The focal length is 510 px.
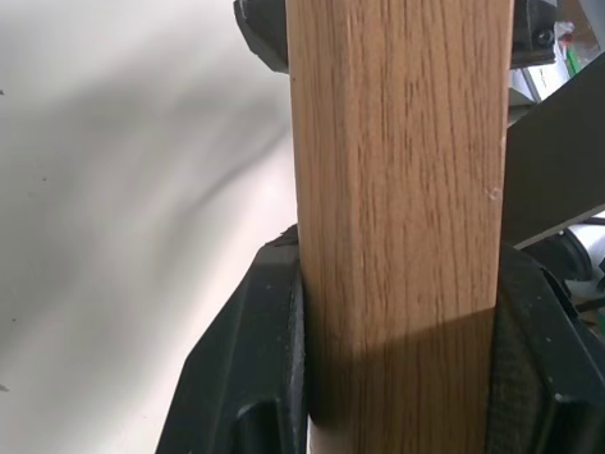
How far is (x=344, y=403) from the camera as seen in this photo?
7.4cm

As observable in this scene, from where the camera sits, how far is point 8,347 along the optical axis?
0.658ft

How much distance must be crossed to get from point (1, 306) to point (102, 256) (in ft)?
0.162

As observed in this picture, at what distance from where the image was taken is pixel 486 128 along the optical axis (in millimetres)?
65

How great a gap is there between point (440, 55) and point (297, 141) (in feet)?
0.078

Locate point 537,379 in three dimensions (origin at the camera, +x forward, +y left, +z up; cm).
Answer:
(5.8, -2.8, -1.8)

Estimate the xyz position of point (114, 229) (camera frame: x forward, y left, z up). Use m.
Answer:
(0.253, 0.092, -0.001)

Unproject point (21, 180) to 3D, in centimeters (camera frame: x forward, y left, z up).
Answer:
(22.5, 12.3, 2.0)

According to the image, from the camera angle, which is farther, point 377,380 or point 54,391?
point 54,391

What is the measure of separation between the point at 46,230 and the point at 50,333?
0.045 meters

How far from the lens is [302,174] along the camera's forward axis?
0.074 metres

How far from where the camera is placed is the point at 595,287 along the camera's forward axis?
34.4cm

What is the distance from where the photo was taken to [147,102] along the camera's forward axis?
11.62 inches

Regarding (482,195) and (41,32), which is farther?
(41,32)

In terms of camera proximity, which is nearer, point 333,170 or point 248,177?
point 333,170

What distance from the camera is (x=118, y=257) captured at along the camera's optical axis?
0.249 meters

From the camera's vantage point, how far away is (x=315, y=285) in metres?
0.074

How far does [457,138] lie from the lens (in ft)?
0.212

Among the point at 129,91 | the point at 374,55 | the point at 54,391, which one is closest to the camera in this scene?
the point at 374,55

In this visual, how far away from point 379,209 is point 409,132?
0.011m

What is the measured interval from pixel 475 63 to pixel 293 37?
0.026 m

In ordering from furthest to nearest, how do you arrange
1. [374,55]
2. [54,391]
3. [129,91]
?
[129,91]
[54,391]
[374,55]

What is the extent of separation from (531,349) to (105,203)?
0.232 meters
